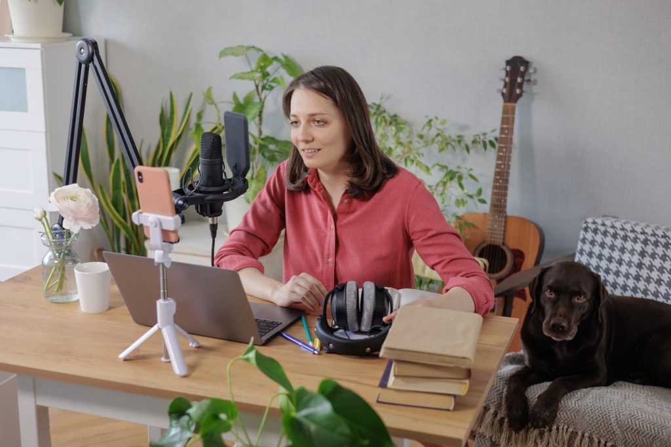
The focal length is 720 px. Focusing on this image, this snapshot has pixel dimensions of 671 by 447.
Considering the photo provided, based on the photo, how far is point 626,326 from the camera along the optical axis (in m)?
2.18

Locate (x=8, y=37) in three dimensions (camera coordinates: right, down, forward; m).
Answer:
(-1.61, -0.92, 3.53)

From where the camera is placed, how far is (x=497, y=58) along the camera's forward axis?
10.3 ft

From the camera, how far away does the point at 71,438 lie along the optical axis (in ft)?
8.38

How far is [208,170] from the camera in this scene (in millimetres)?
1535

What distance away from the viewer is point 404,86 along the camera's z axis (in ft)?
10.9

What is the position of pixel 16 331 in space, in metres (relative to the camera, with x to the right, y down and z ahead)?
(-0.70, 0.24, 1.57)

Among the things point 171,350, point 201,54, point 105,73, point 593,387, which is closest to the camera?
point 171,350

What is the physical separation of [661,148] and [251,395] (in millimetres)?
2401

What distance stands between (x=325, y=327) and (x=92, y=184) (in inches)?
97.0

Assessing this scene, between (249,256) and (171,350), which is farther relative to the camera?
(249,256)

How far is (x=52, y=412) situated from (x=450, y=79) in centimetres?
216

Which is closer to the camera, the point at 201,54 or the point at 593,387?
the point at 593,387

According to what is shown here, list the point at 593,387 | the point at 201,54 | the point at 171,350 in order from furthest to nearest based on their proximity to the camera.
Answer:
the point at 201,54 > the point at 593,387 > the point at 171,350

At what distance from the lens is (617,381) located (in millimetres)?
2209

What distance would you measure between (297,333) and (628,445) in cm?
100

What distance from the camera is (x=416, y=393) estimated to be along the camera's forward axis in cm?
129

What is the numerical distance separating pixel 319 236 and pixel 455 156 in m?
1.48

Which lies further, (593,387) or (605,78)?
(605,78)

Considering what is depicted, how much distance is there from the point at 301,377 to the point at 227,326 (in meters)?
0.23

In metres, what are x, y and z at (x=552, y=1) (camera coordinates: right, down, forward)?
(0.92, -0.94, 3.04)

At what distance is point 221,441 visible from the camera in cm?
83

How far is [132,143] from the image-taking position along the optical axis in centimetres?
175
